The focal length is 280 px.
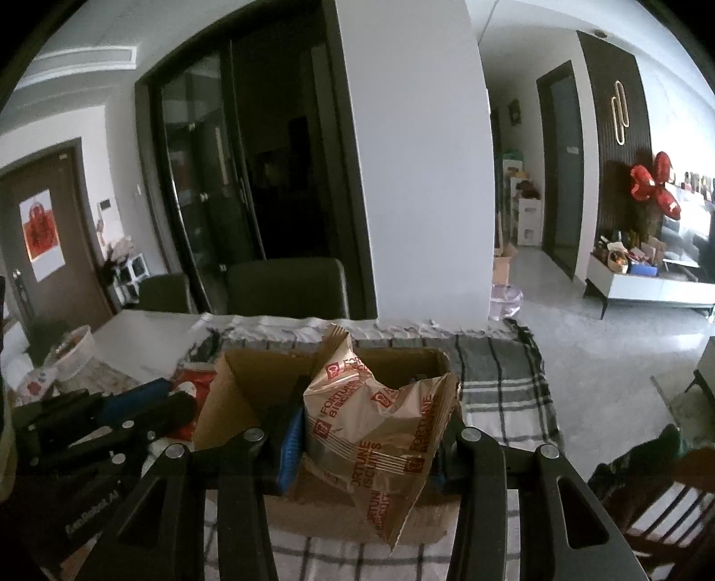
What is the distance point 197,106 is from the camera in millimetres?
1148

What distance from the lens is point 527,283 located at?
6.976 feet

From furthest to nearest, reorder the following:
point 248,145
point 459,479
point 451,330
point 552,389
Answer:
point 248,145
point 552,389
point 451,330
point 459,479

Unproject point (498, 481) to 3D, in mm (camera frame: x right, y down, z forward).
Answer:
(36, 46, 56)

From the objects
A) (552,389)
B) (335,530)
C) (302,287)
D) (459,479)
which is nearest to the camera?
(459,479)

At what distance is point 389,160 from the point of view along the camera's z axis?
3.527 ft

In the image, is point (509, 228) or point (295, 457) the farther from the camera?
point (509, 228)

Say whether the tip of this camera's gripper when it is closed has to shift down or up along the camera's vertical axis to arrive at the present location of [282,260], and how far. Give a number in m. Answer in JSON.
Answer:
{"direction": "up", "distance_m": 0.160}

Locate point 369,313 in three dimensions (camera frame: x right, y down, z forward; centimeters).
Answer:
(4.3, 2.8, 150.5)

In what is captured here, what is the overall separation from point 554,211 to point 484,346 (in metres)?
3.05

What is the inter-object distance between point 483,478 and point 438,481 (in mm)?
17

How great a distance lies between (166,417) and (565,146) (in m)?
3.25

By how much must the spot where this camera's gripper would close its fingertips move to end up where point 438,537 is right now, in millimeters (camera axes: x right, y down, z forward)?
(65, 161, 40)

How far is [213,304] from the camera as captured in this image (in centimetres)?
192.7

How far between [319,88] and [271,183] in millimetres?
603

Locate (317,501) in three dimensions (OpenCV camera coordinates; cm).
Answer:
(-2.7, 11.6, 13.4)

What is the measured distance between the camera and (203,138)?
4.155 ft

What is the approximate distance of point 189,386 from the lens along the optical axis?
141 millimetres

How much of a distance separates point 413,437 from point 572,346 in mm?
1821

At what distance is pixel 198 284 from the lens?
1810 millimetres

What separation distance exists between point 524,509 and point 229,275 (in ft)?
2.67

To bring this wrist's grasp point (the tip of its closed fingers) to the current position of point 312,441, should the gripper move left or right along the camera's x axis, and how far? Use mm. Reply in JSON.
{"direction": "left", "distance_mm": 20}

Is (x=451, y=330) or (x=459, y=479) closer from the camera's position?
(x=459, y=479)

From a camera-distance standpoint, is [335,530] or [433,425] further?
[335,530]

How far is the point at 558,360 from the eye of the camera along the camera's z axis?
128.0 cm

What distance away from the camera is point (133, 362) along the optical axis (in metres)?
0.54

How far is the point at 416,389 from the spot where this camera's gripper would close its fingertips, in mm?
37
